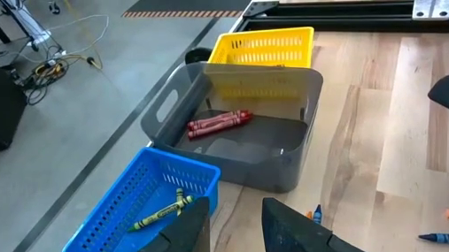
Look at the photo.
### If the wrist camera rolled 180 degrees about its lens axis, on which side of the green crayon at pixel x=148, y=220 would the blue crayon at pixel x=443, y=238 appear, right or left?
left

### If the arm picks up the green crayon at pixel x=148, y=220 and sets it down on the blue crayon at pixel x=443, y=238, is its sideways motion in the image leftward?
no

